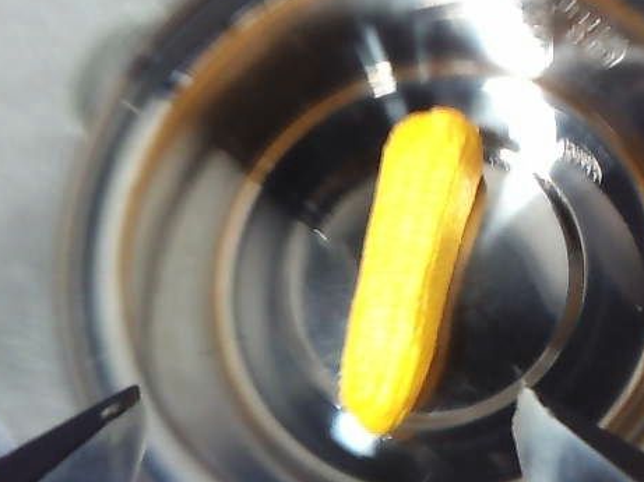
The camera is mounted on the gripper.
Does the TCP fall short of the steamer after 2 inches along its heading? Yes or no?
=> Yes.
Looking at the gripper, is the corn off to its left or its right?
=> right
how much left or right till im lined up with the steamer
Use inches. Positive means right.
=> -2.7
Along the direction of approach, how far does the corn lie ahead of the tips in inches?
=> 4.2
